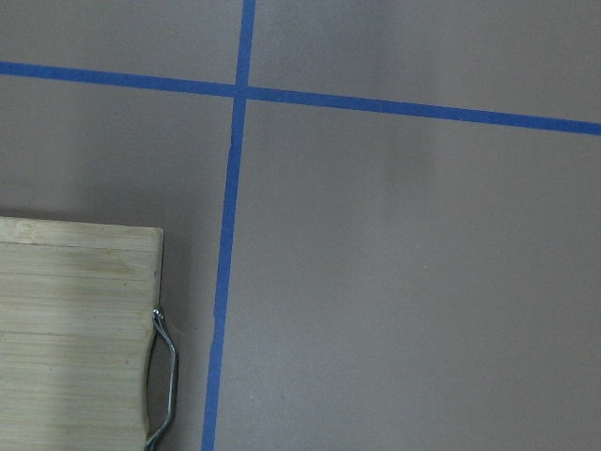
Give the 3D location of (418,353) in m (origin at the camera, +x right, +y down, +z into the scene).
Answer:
(0.097, 0.108, 0.361)

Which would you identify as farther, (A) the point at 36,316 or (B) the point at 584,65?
(B) the point at 584,65

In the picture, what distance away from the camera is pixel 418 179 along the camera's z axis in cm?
36.1

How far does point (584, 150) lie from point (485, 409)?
23.5cm

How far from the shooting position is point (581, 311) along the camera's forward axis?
36.9cm

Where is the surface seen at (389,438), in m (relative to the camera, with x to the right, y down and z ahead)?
(0.073, 0.177, 0.360)

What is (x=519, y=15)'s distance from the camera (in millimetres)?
366

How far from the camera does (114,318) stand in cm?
33.0

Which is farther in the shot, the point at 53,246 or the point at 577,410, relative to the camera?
the point at 577,410

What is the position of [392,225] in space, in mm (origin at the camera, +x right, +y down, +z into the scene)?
(76, 1, 360)

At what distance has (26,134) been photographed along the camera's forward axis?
13.55 inches

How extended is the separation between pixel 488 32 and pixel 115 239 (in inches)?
13.65

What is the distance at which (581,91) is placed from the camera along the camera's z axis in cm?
36.9

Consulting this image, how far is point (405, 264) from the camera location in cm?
36.1

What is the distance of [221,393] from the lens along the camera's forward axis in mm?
352

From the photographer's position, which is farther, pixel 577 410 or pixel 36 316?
pixel 577 410

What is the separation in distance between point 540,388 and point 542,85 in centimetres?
25.6

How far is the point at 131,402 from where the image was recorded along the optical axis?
33.0cm

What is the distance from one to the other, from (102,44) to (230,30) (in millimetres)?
103

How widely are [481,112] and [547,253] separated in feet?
0.43

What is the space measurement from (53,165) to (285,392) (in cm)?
26.0
